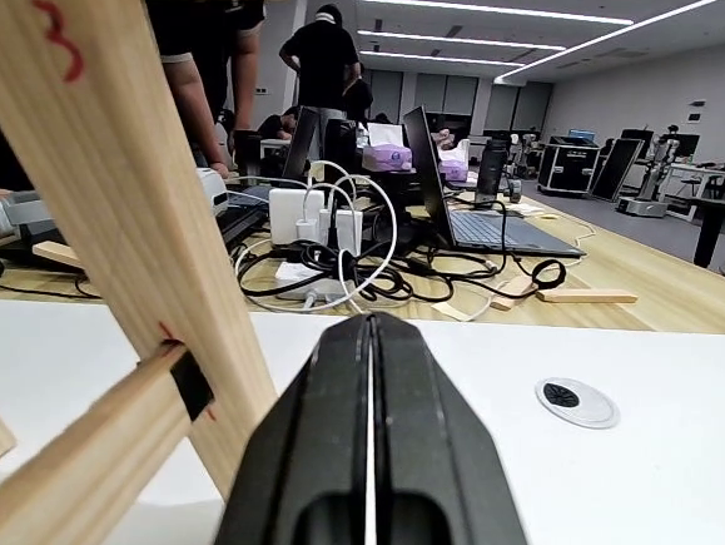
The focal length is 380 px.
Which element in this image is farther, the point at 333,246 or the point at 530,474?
the point at 333,246

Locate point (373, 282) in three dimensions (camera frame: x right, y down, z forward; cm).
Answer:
(1.4, 1.3, 47.7)

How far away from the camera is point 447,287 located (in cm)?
51.6

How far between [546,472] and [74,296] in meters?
0.476

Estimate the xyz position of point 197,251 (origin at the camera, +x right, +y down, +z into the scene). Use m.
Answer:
(-0.041, -0.005, 0.096)

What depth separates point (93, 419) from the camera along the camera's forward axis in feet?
0.298

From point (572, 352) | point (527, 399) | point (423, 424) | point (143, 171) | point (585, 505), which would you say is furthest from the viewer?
point (572, 352)

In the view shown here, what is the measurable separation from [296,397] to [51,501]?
54 millimetres

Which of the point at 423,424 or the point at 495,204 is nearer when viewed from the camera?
the point at 423,424

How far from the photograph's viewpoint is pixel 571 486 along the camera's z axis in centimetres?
21.1

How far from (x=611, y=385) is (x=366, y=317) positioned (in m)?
0.305

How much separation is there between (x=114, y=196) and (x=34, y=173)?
0.063 feet

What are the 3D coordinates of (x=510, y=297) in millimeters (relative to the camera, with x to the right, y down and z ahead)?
(189, 32, 480)

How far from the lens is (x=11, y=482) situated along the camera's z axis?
0.249ft

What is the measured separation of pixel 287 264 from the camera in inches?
18.52

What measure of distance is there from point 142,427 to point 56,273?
1.614ft

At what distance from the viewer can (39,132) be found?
0.079 m

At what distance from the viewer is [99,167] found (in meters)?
0.082

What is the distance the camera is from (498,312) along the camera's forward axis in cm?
44.9

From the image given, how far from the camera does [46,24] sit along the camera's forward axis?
67 mm

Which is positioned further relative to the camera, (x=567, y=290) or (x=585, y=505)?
(x=567, y=290)

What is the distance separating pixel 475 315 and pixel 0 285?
1.755 ft

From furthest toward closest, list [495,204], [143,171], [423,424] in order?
1. [495,204]
2. [143,171]
3. [423,424]
